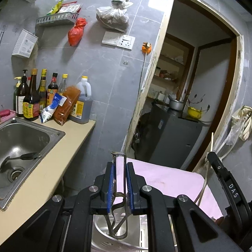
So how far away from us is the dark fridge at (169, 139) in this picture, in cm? 116.2 centimeters
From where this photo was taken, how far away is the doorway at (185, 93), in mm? 1746 millimeters
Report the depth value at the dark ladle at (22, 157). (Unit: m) 0.290 meters
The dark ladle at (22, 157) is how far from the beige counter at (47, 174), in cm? 14.8 centimeters
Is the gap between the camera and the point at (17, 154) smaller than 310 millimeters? Nope
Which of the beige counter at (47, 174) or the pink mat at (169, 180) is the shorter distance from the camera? The beige counter
